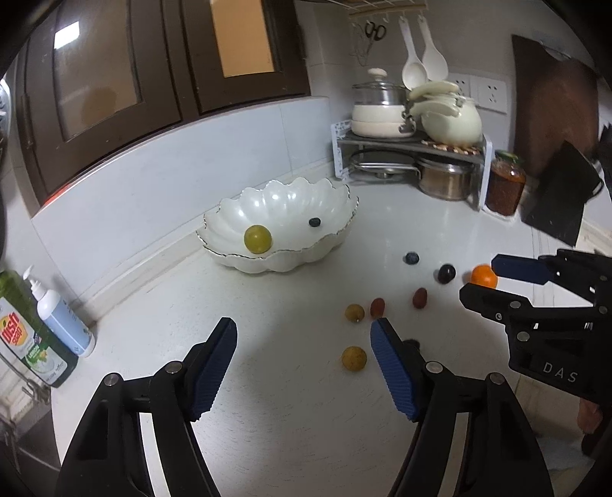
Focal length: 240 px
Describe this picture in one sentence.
Black gripper fingers reach over a white kitchen counter with small round fruit-like items scattered on it, a scalloped white bowl holding two more, and bottles, pots and utensils around the edges.
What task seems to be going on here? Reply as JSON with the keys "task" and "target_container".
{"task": "picking up small fruit-like items from the counter and putting them in a bowl", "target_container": "white scalloped bowl"}
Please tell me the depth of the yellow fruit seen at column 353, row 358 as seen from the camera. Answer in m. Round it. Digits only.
0.22
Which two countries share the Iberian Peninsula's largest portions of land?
Spain and Portugal cover most of the Iberian Peninsula.
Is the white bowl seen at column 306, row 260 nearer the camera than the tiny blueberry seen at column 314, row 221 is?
yes
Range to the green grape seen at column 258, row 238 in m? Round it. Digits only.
0.39
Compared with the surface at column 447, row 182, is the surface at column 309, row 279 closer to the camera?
yes
